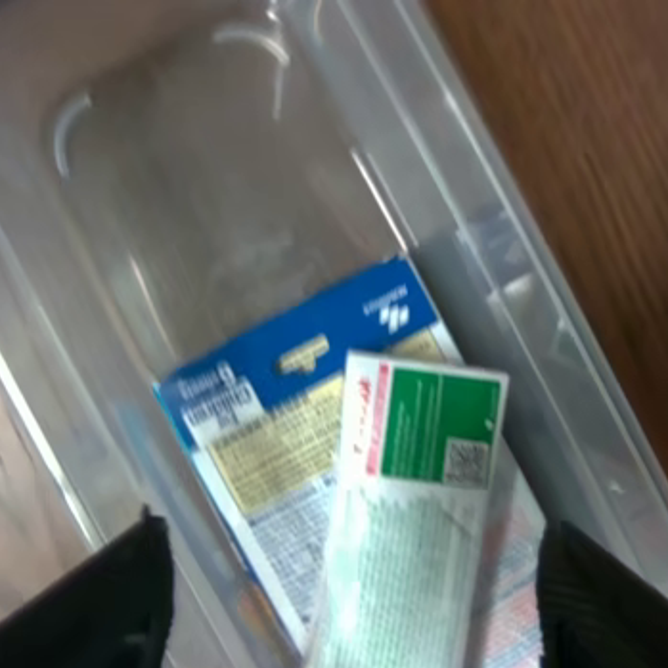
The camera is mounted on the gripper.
Lining up the fingers on the container at (x=161, y=159) means moving them 77 mm to the left and 35 mm up.
Along the gripper's pointing direction, the container at (x=161, y=159) lies ahead of the fingertips by 180 mm.
